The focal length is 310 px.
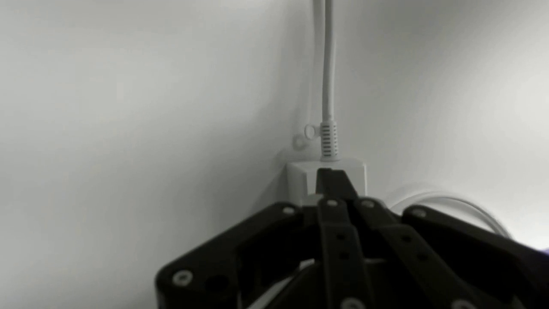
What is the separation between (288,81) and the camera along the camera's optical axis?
9.65 inches

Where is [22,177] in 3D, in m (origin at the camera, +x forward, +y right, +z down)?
(0.210, -0.169, 0.014)

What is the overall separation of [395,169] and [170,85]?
19.9 centimetres

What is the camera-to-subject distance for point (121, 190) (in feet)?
0.738

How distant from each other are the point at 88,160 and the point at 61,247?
6.4 cm

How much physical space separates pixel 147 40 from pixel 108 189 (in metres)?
0.108

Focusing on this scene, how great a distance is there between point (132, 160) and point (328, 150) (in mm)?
141

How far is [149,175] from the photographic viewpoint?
22.8cm

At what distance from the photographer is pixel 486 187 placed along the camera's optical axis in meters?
0.305

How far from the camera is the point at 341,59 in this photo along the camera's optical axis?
0.254m

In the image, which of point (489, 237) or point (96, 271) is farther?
point (96, 271)

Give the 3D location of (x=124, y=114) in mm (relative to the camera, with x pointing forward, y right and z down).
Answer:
(220, -106, -29)

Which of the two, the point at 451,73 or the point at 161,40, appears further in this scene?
the point at 451,73

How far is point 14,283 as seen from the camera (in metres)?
0.217

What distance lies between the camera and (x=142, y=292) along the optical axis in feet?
0.262

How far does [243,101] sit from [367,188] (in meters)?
0.131

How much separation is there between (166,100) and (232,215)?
0.099 meters

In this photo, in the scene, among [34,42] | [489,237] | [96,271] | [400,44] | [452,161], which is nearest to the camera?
[489,237]

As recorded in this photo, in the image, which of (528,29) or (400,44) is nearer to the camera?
(400,44)

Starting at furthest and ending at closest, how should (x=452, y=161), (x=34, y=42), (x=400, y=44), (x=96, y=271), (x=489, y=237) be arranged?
(x=452, y=161)
(x=400, y=44)
(x=96, y=271)
(x=34, y=42)
(x=489, y=237)

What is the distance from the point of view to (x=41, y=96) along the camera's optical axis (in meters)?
0.207

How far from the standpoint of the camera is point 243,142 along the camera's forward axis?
0.242 meters

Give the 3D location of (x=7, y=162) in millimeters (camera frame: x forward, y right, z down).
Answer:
(207, -177, 4)
